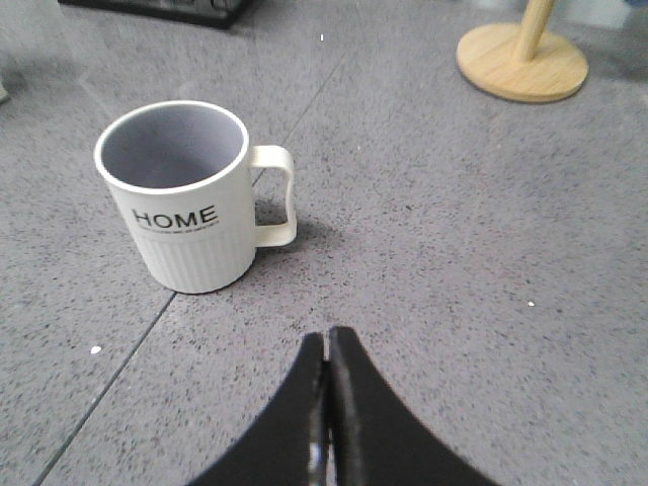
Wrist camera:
<question>which way does the wooden stand @ x=520, y=63 need to move to get to the cup? left or right?
(A) left (B) right</question>
<answer>(A) left</answer>
<question>Is the handle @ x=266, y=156 sitting left or right of the wooden stand @ x=520, y=63 in the photo?
(A) left (B) right</question>
<answer>(A) left</answer>
<question>The wooden stand @ x=520, y=63 is the goal: which vertical direction on screen gets the cup there?
(A) down (B) up</question>
<answer>(B) up</answer>
